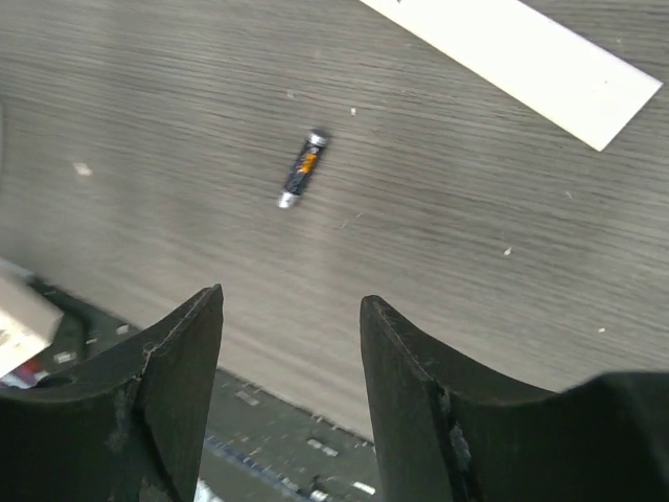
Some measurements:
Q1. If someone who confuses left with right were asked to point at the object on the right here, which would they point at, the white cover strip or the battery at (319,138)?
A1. the battery

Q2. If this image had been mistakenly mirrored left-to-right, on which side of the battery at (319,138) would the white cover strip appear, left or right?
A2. left

